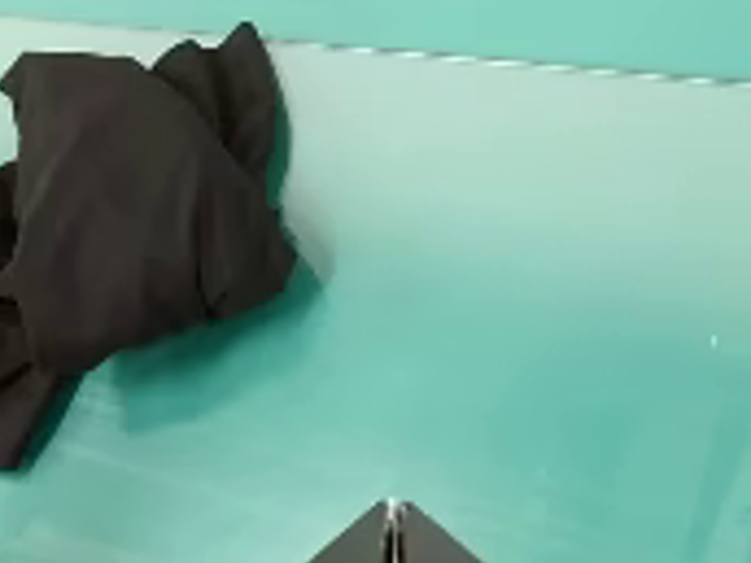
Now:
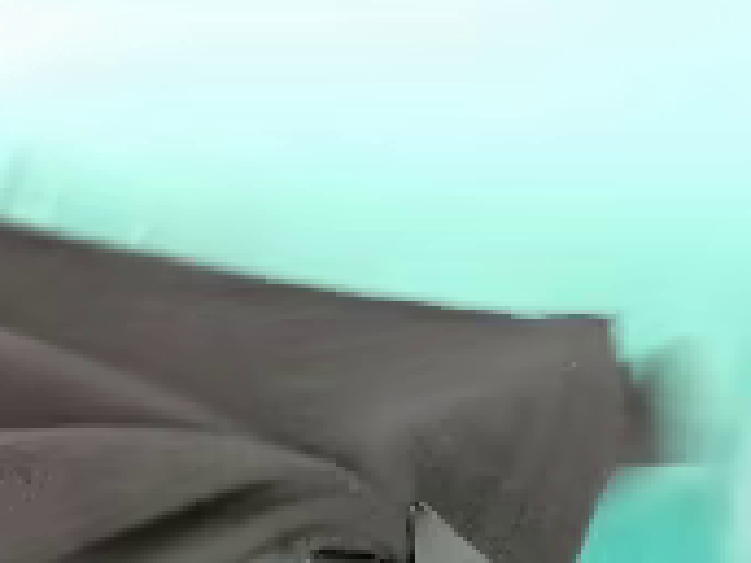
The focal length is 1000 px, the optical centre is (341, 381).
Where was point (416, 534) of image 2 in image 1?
on the gripper
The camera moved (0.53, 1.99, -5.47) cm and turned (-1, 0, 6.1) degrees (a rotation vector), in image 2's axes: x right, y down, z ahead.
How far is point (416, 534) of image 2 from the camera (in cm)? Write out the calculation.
Same point in image 1: it moves with the camera, so can't triangulate
Estimated depth ≈ 14.7 cm
